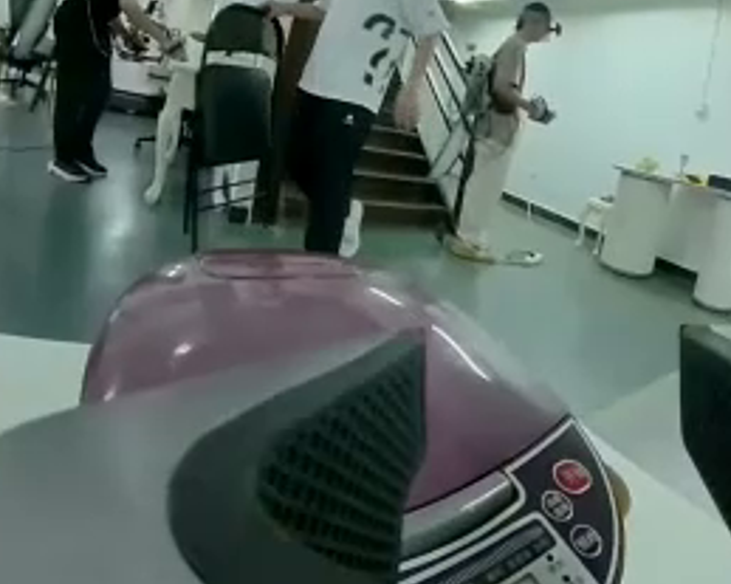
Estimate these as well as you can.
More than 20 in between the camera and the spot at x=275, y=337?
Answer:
no
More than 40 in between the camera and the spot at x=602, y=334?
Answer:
yes
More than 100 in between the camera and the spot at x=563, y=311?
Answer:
no
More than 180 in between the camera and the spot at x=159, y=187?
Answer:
no
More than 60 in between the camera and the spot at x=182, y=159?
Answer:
yes
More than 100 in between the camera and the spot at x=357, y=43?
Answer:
no
